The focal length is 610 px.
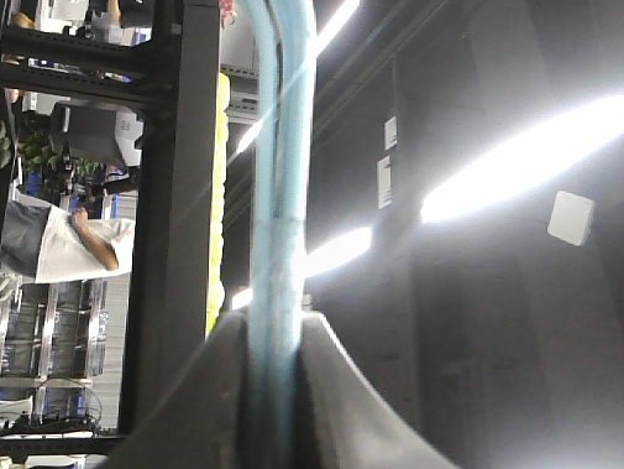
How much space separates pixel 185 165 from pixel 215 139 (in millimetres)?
106

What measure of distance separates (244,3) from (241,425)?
0.072 metres

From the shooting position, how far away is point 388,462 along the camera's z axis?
7.4 cm

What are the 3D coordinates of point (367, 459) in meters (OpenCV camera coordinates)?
(0.006, 0.026, 0.074)

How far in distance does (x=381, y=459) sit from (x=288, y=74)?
0.060 metres

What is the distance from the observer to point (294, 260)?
0.349ft

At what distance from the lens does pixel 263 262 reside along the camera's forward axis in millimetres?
105

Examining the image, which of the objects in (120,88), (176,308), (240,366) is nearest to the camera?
(240,366)

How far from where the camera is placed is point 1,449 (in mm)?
1393

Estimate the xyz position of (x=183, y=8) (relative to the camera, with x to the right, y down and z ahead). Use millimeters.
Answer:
(-343, -606, 1593)

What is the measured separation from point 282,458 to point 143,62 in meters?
1.994

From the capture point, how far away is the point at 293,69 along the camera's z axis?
0.100 metres

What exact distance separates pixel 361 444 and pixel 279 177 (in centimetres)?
4.8

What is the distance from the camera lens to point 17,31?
5.844 feet

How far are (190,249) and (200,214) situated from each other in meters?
0.089

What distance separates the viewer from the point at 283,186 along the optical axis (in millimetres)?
108

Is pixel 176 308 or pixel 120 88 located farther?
pixel 120 88

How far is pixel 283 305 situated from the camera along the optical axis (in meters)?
0.105

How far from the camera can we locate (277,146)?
0.354 feet

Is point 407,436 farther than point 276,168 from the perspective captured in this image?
No

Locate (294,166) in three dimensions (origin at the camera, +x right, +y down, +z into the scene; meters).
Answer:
(-0.003, -0.012, 0.111)

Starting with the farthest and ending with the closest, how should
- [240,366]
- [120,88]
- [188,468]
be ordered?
[120,88]
[240,366]
[188,468]

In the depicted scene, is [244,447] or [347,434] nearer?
[347,434]
